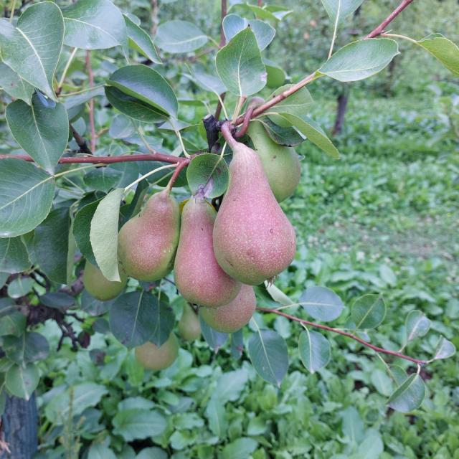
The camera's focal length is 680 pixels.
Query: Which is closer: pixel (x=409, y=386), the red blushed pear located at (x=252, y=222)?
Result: the red blushed pear located at (x=252, y=222)
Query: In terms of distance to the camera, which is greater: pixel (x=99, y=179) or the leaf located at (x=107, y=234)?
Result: pixel (x=99, y=179)
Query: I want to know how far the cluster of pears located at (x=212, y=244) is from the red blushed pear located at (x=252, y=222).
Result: ~5.1 cm
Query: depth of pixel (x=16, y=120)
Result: ~51.9 cm
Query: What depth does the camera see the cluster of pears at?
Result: ~53.3 cm
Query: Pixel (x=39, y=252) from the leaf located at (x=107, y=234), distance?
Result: ~11.0 cm
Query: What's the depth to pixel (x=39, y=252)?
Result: ~59.8 cm
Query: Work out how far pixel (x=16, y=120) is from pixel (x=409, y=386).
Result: ~44.3 cm
